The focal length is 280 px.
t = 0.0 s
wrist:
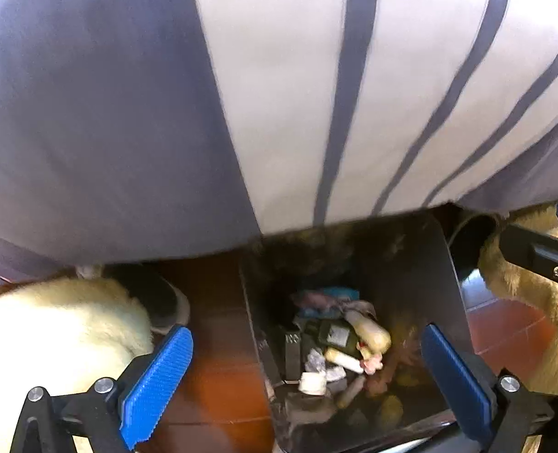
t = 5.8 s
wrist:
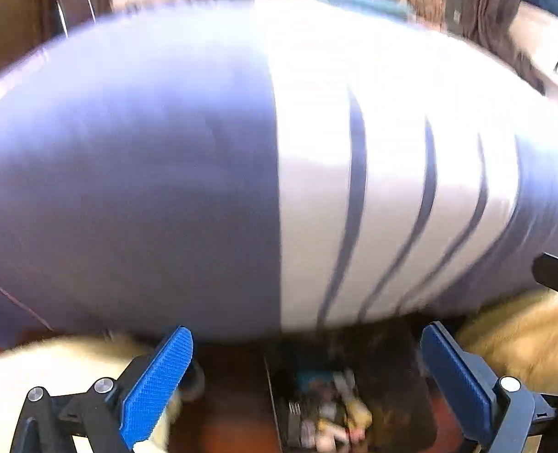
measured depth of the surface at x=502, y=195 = 17 centimetres.
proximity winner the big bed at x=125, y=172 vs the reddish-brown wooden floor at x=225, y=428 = The big bed.
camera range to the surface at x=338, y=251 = 20 centimetres.
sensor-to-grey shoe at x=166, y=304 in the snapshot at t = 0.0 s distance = 38 centimetres.
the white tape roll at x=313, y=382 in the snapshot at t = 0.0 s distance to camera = 35 centimetres.
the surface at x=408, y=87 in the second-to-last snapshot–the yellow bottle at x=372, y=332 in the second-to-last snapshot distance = 36 centimetres.
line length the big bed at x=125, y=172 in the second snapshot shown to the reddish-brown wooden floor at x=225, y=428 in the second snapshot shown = 49 centimetres.
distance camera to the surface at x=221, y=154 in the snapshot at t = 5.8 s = 15 centimetres.
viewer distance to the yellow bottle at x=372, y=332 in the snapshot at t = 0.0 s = 37 centimetres.
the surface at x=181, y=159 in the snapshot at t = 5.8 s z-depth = 15 centimetres.
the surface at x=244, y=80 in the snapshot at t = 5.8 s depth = 15 centimetres.
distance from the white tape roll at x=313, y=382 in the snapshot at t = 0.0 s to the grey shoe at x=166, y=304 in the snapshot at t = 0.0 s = 24 centimetres.
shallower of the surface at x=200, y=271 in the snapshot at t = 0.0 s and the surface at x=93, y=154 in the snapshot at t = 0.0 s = The surface at x=93, y=154 in the snapshot at t = 0.0 s.
